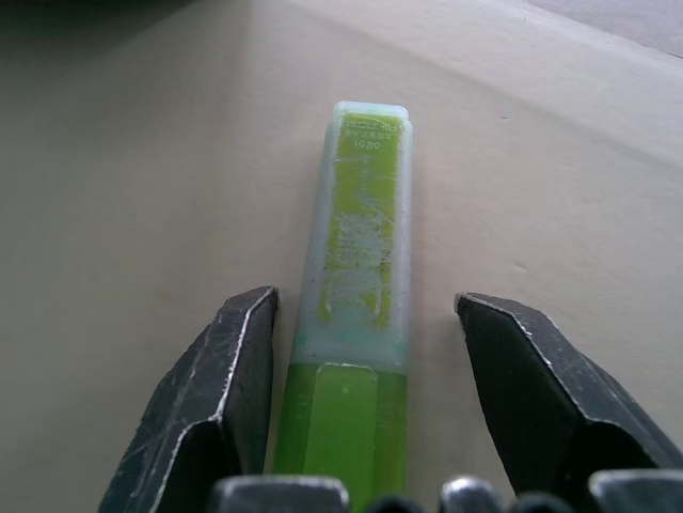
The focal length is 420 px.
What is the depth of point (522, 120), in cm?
14.9
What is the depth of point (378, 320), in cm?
9.0
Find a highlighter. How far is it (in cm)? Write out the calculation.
Pixel: (354, 300)
Edge pixels: (300, 305), (408, 308)
Size in the image = sqrt((408 - 300)**2 + (308 - 305)**2) = 108 px
Physical size ~ 2.4 cm
Distance from the camera = focal length * physical size / size in the image = 420 * 2.4 / 108 = 9.3 cm
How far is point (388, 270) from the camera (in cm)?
9.5
